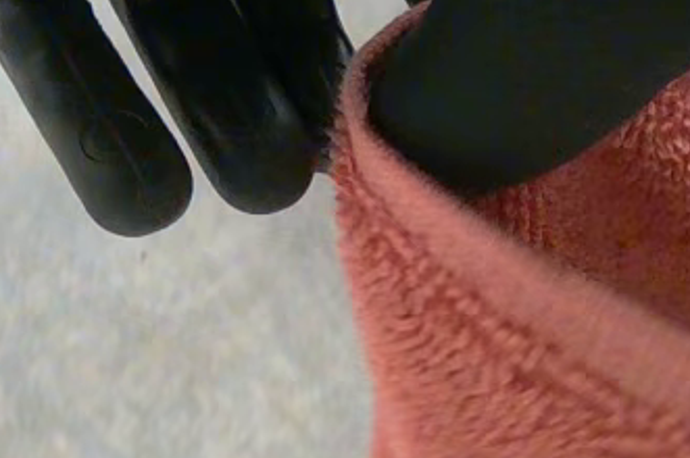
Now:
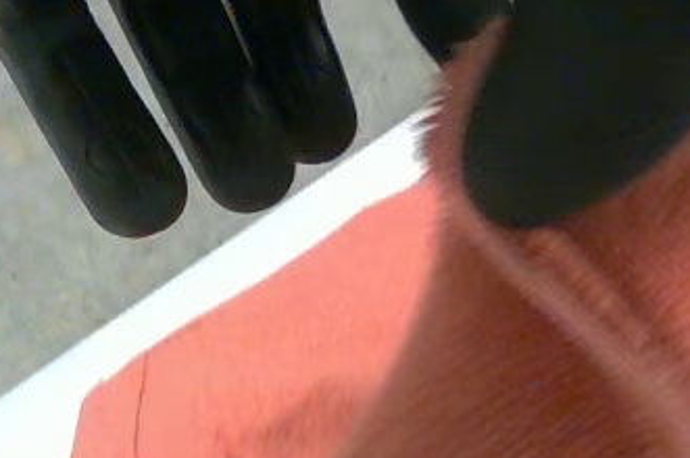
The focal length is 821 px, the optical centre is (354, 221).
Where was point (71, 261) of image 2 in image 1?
out of view
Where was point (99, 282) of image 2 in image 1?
out of view
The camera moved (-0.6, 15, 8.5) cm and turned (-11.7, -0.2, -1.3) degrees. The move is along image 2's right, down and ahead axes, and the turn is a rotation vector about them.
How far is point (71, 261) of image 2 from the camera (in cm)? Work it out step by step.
In image 1: out of view, so can't triangulate
Estimated depth: about 59.0 cm
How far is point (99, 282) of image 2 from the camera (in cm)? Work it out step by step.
In image 1: out of view, so can't triangulate
Estimated depth: about 59.7 cm
